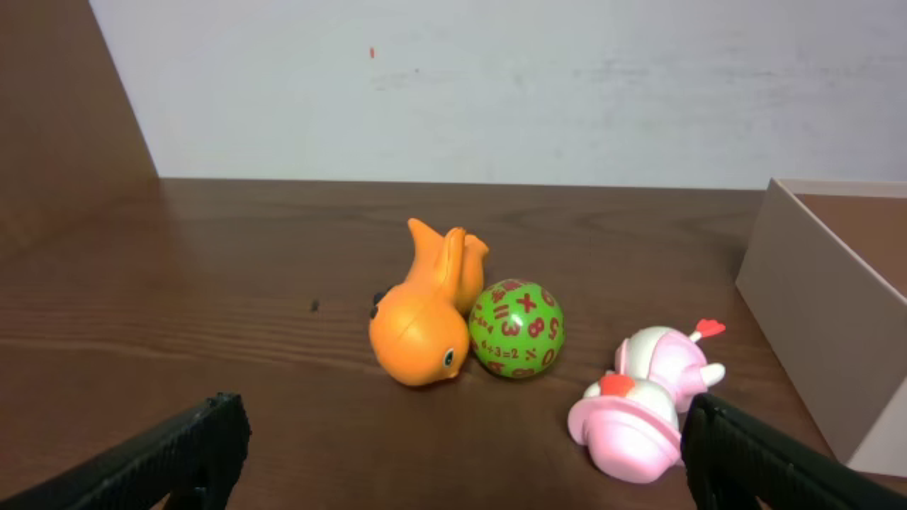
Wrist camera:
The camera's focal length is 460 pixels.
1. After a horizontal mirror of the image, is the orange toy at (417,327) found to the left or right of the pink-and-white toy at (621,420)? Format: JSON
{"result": "right"}
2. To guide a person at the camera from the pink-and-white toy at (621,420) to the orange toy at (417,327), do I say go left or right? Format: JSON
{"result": "left"}
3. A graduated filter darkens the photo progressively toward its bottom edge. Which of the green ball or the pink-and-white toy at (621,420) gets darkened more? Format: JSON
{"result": "the pink-and-white toy"}
